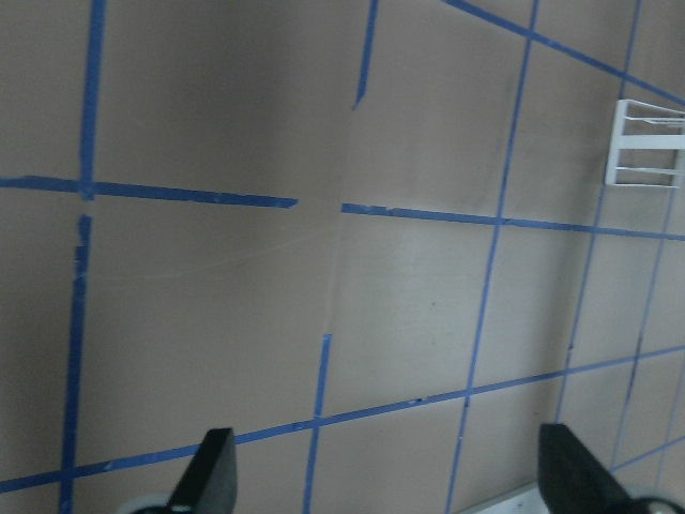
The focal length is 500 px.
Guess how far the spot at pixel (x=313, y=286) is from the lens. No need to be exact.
20 inches.
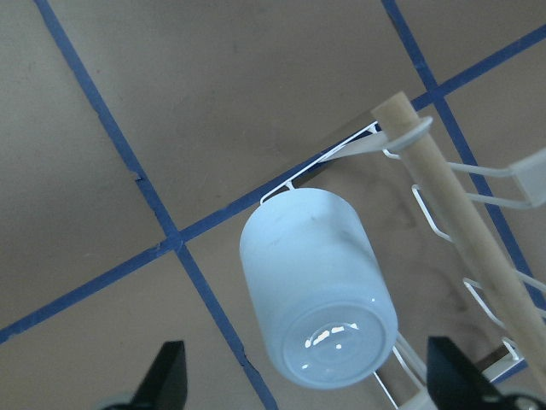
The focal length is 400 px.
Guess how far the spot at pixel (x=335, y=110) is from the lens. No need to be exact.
12 inches.
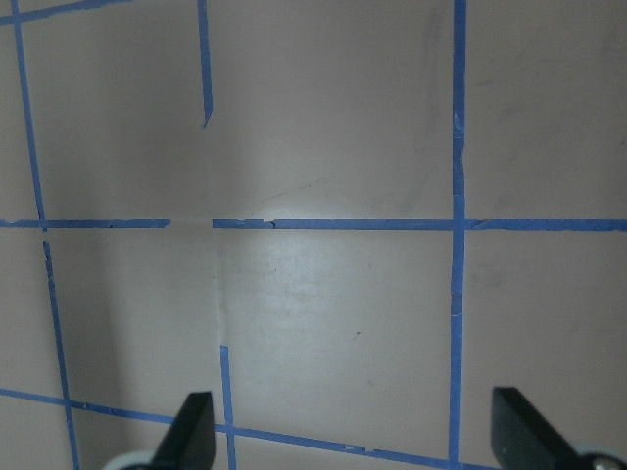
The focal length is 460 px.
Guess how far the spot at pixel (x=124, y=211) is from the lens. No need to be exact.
20 inches.
